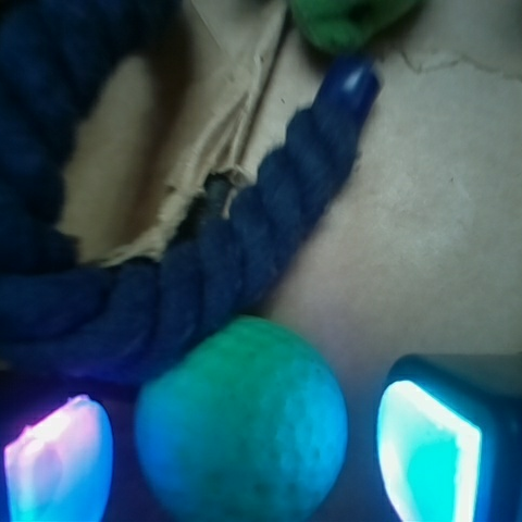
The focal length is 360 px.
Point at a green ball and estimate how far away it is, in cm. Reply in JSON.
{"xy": [240, 426], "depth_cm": 5.7}
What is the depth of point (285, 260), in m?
0.069
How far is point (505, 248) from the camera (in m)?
0.075
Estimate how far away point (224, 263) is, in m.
0.063
